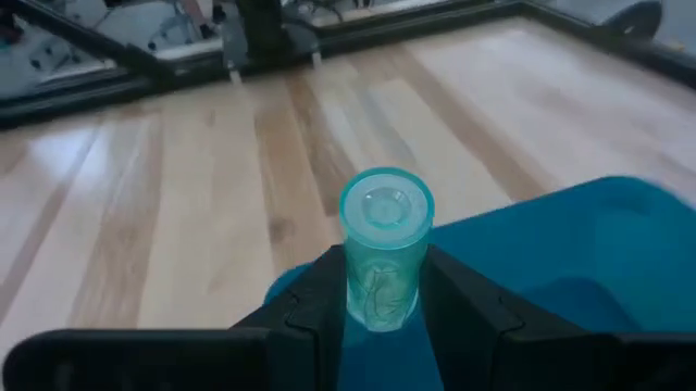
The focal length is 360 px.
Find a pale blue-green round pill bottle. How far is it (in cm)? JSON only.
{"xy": [387, 205], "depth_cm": 9.2}
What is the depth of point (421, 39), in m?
0.494
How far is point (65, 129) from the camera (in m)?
0.415
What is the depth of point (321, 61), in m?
0.469
